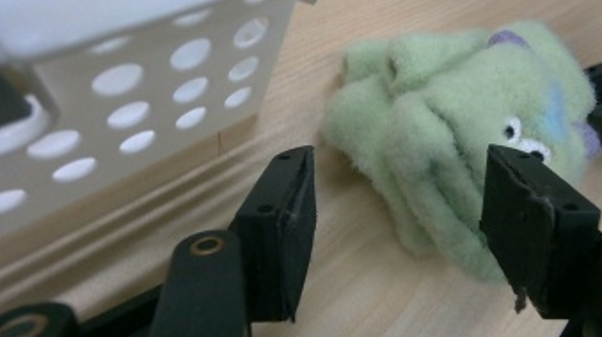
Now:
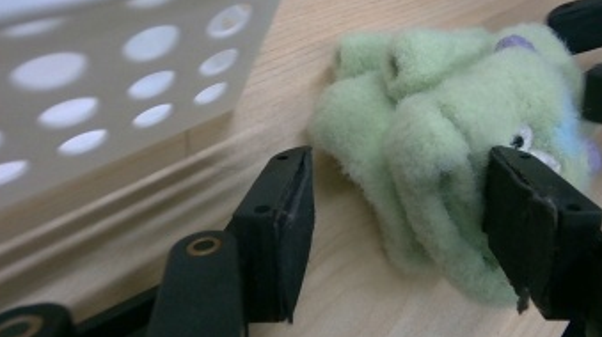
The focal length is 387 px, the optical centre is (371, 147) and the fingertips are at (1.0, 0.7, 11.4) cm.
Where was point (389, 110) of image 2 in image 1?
[390, 108]
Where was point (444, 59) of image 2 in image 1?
[439, 58]
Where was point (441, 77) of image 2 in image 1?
[434, 74]
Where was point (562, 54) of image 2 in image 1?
[555, 46]
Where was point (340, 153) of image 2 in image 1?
[348, 149]
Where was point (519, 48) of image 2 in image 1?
[507, 44]
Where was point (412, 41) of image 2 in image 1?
[407, 44]
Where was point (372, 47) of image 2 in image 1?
[375, 52]
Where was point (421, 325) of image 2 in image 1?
[437, 297]
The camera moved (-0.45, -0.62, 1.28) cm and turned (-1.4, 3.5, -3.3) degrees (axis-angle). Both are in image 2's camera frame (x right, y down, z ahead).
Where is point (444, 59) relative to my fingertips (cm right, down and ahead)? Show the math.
Match in image 1: (439, 58)
Lens distortion: small
With the camera's turn undone = (439, 58) rotated by (1.4, -3.5, 3.3) degrees = (420, 52)
Parallax in x = 420 - 444 = -24 px
Pixels from centre = 420 - 371 = 49 px
Depth = (focal length * move right - pixels from centre * move ahead) / parallax = (387 * (-0.45) - 49 * 1.28) / (-24) = (-174.15 - 62.72) / (-24) = -236.87 / (-24) = 9.9 cm
Right of the camera = (x - centre x) * depth / focal length = (444 - 371) * 9.9 / 387 = 1.9 cm
Down from the camera = (y - centre y) * depth / focal length = (59 - 147) * 9.9 / 387 = -2.3 cm
Offset = (right, down, depth) - fingertips = (1.9, -2.3, 9.9) - (1.0, 0.7, 11.4) = (0.9, -3.0, -1.5) cm
Between the fingers? no
